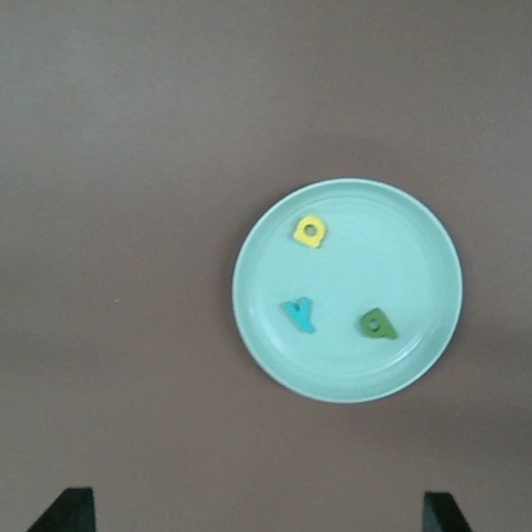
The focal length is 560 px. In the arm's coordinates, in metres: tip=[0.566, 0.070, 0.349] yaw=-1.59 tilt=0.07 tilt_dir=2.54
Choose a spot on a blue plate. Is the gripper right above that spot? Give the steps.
Blue plate: at (385, 255)
Where the gripper would land: (299, 300)
Offset right in the picture ≈ 0.077 m
Offset up in the picture ≈ 0.039 m
Picture right, in the arm's axes = (cos(yaw), sin(yaw)) = (cos(-1.59), sin(-1.59)) = (-0.019, -1.000)
Picture up, in the arm's axes = (-sin(yaw), cos(yaw)) = (1.000, -0.019)
Move = offset right · picture right + offset up · picture up = 0.077 · (-0.019, -1.000) + 0.039 · (1.000, -0.019) = (0.038, -0.078) m
New position = tip + move = (0.566, 0.070) + (0.038, -0.078) = (0.604, -0.008) m
Length of the move = √(0.038² + (-0.078)²) = 0.087 m
Lined up (within 0.02 m)? 0.087 ≥ 0.02, so no
